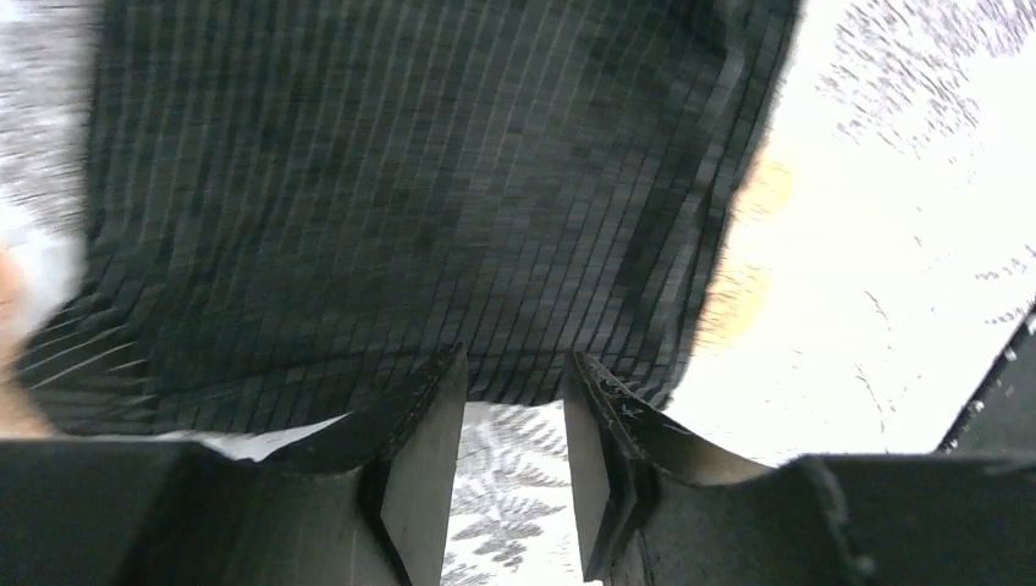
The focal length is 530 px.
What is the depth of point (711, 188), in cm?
15.4
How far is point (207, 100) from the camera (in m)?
0.137
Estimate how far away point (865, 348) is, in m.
0.191
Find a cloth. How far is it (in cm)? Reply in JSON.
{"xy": [901, 106], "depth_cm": 16.0}
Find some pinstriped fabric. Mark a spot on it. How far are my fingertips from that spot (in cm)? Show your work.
Where the fingertips would meet: pixel (512, 364), depth ≈ 14.9 cm
Pinstriped fabric: pixel (397, 177), depth ≈ 14.8 cm
Forward = object depth - fingertip depth = 14.8 - 14.9 = -0.1 cm
Right of the fingertips ≈ -3.2 cm
Down from the fingertips ≈ -5.3 cm
Straight-line distance = sqrt(forward^2 + right^2 + down^2) = sqrt((-0.1)^2 + (-3.2)^2 + (-5.3)^2) = 6.2 cm
